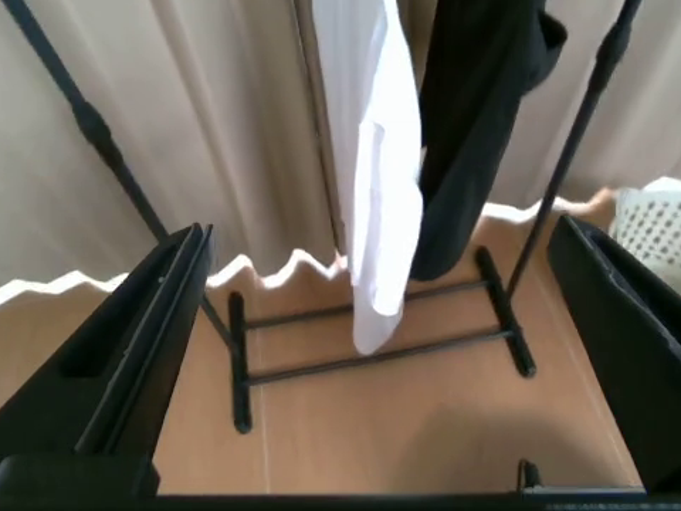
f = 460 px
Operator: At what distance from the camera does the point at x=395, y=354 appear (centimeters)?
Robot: roughly 128.3 cm
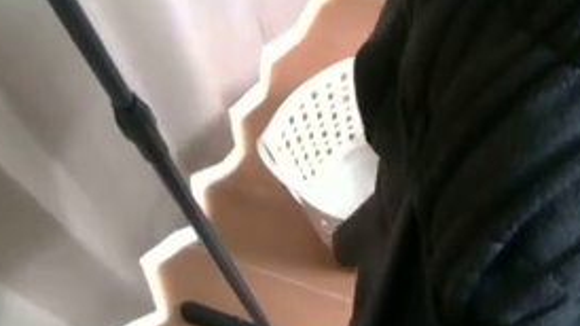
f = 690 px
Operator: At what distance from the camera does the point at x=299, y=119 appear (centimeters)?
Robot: roughly 136.8 cm
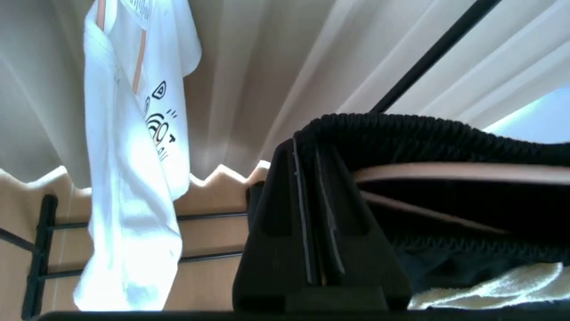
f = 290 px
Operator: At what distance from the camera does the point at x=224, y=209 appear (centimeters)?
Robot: roughly 124.7 cm
